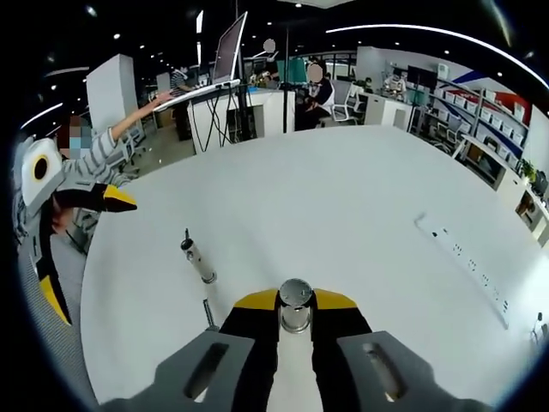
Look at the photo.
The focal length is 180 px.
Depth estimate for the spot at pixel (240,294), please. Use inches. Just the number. 6.7
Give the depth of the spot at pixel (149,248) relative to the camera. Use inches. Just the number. 8.2
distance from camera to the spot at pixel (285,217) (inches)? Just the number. 10.1
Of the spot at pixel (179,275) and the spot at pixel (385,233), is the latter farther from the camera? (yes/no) yes
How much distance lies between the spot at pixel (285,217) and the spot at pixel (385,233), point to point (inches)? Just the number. 5.8
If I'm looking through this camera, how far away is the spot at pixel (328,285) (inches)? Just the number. 7.1
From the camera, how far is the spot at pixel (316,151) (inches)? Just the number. 16.9
